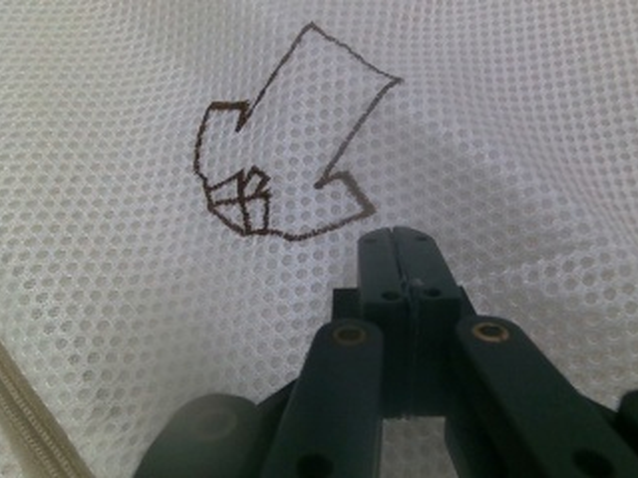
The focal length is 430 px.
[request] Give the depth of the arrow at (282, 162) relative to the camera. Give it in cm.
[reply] about 12.4 centimetres
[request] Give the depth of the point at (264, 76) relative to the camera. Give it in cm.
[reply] about 13.4 centimetres
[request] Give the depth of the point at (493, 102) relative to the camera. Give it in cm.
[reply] about 12.7 centimetres
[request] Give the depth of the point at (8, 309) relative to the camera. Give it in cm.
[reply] about 11.7 centimetres
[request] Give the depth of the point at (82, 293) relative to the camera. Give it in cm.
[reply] about 11.6 centimetres
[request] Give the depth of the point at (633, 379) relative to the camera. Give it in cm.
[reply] about 8.0 centimetres
